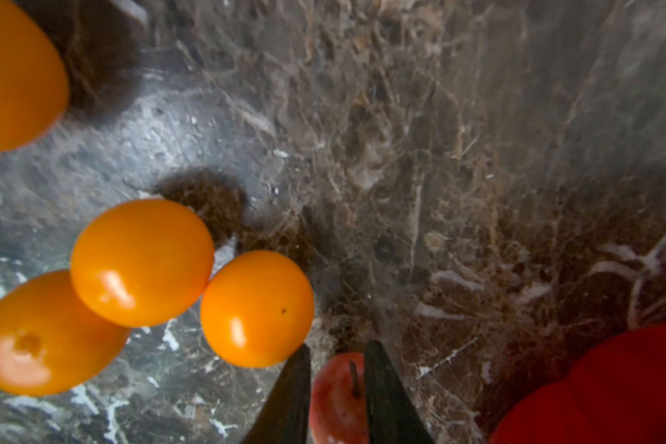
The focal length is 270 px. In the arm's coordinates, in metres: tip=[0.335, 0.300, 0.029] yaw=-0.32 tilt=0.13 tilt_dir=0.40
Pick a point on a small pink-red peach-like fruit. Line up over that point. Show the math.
Small pink-red peach-like fruit: at (333, 396)
Where the gripper would land: (334, 321)
Gap right in the image ~ -0.003 m
Gap up in the image ~ -0.008 m
Image right, in the arm's axes = (cos(yaw), sin(yaw)) = (cos(-0.32), sin(-0.32)) = (0.949, -0.315)
Image up, in the arm's axes = (-sin(yaw), cos(yaw)) = (0.315, 0.949)
Move = gap right * image right + gap up * image up = -0.003 * (0.949, -0.315) + (-0.008) * (0.315, 0.949) = (-0.005, -0.007) m
New position = tip + move = (0.335, 0.300) + (-0.005, -0.007) = (0.330, 0.293) m
Length of the move = sqrt((-0.005)**2 + (-0.007)**2) = 0.009 m
Lined up to begin with (within 0.02 m)? 0.009 < 0.02, so yes
